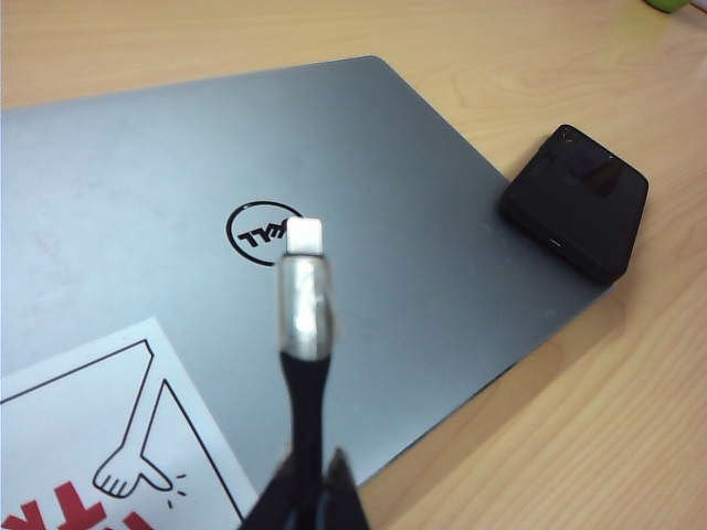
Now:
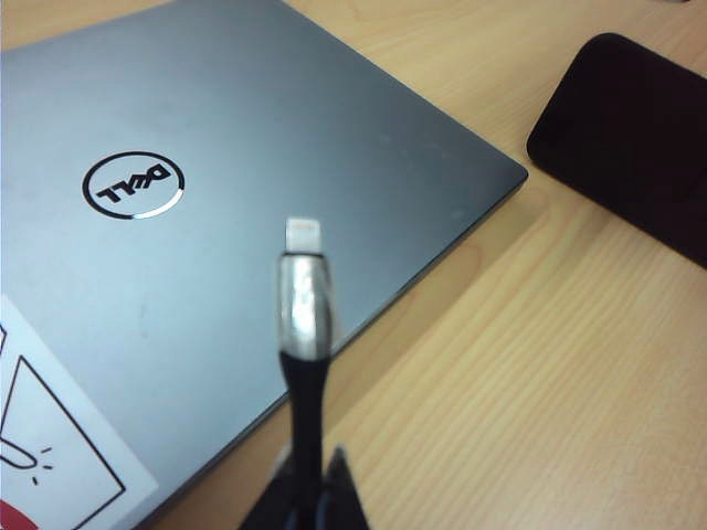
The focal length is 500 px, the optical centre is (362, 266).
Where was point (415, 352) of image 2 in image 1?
[498, 439]
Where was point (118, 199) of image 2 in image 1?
[256, 244]
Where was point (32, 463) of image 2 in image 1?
[168, 486]
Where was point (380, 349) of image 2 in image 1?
[466, 430]
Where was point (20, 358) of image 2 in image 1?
[163, 382]
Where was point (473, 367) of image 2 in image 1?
[550, 464]
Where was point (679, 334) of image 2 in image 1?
out of view
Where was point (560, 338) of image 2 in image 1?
[631, 451]
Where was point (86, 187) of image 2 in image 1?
[229, 227]
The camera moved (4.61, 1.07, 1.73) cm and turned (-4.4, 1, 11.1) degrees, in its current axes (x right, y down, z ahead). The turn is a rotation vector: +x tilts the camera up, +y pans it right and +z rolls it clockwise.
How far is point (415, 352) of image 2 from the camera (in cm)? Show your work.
Same point in image 1: (498, 439)
Lens distortion: small
Without the rotation = (498, 439) rotated by (4.4, -1, -11.1) degrees = (512, 369)
Disparity in x = 512 - 415 = 97 px
Pixels from centre = 512 - 362 = 150 px
Depth = (focal length * move right - pixels from centre * move ahead) / disparity = (500 * 4.61 - 150 * 1.73) / 97 = (2305 - 259.5) / 97 = 2045.5 / 97 = 21.1 cm
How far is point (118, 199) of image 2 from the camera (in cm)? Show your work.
Same point in image 1: (256, 244)
Lens distortion: small
Without the rotation = (256, 244) rotated by (4.4, -1, -11.1) degrees = (240, 227)
Disparity in x = 240 - 118 = 122 px
Pixels from centre = 240 - 362 = -122 px
Depth = (focal length * move right - pixels from centre * move ahead) / disparity = (500 * 4.61 - (-122) * 1.73) / 122 = (2305 - (-211.06)) / 122 = 2516.06 / 122 = 20.6 cm
